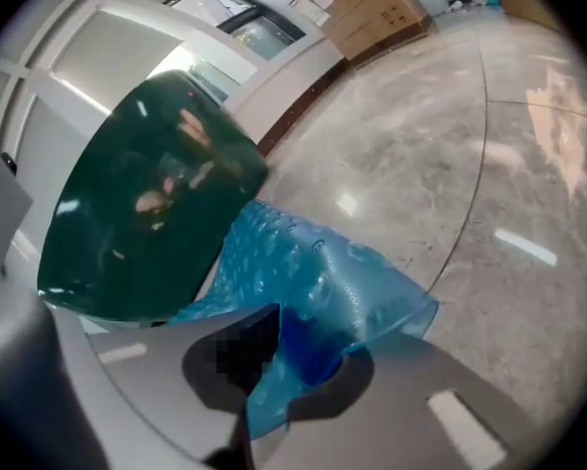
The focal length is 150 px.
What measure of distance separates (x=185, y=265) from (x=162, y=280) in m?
0.10

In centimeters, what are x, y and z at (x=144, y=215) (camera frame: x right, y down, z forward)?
(-42.8, -5.3, 32.5)

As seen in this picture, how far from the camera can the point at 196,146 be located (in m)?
0.36

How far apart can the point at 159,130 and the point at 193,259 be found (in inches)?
16.41

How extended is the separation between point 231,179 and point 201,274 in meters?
0.35

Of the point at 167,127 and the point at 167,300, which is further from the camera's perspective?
the point at 167,300

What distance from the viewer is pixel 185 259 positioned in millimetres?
434

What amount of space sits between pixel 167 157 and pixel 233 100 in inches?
44.57

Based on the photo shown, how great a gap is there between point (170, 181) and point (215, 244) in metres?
0.24

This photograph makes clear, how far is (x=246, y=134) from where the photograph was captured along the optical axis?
464 mm

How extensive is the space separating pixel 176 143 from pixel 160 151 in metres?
0.05

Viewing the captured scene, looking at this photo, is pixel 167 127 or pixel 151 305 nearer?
pixel 167 127

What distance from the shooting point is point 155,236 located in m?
0.36

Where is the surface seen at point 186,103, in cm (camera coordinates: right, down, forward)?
(-31.4, -39.7, 30.3)

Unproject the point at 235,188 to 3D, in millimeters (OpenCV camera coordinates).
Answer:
(-190, -152, 465)

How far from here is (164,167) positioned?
324 mm

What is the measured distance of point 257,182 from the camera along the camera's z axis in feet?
1.67

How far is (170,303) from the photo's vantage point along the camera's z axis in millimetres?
443

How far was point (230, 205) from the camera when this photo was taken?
0.47 metres

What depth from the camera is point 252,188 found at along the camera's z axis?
0.50m
